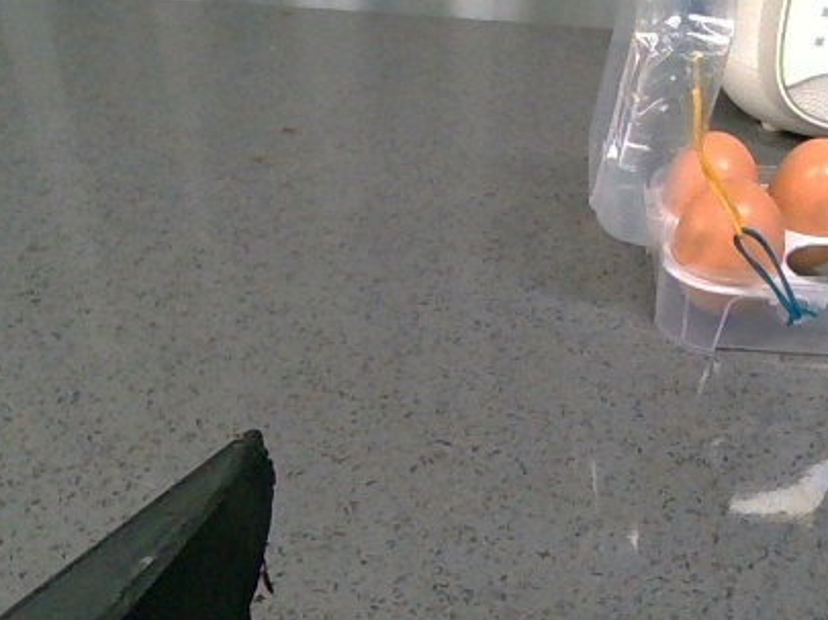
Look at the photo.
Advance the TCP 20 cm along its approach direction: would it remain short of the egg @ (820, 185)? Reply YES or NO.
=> YES.
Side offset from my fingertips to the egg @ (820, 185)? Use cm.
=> 11.2 to the right
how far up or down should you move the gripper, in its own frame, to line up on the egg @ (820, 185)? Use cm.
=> 6.2 down
